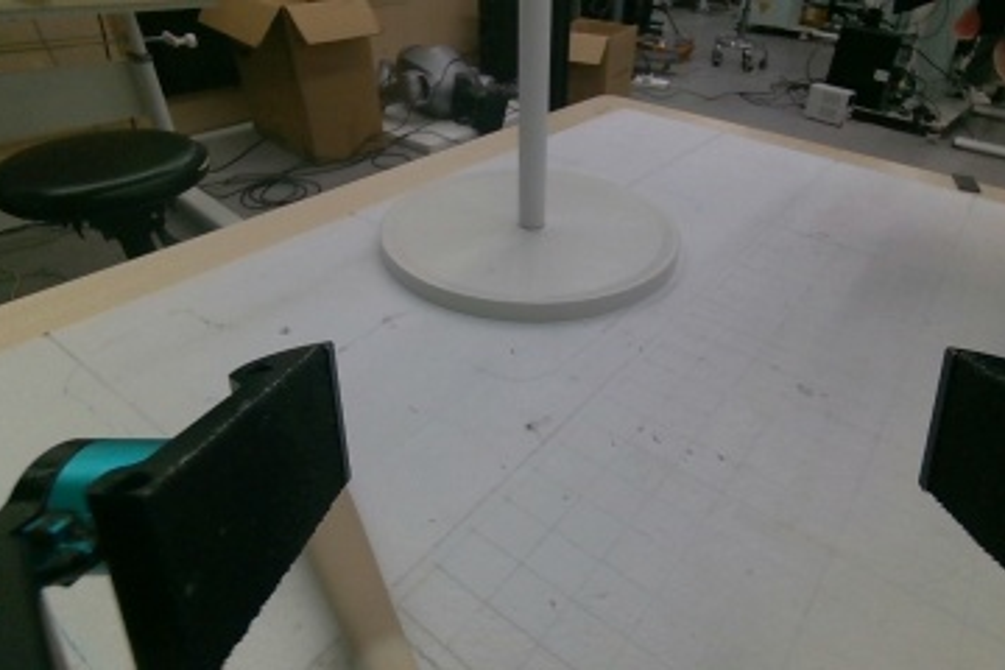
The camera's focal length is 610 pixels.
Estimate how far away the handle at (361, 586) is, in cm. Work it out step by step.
Real size ≈ 1.9 cm
Edges: (327, 600), (381, 579)
Size in the image = √((381 − 327)² + (600 − 579)²) = 58 px
Depth = focal length × real size / size in the image = 610 × 1.9 / 58 = 20.0 cm
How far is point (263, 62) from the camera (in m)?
2.089
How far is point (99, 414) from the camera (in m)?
0.275
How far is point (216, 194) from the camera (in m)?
1.906
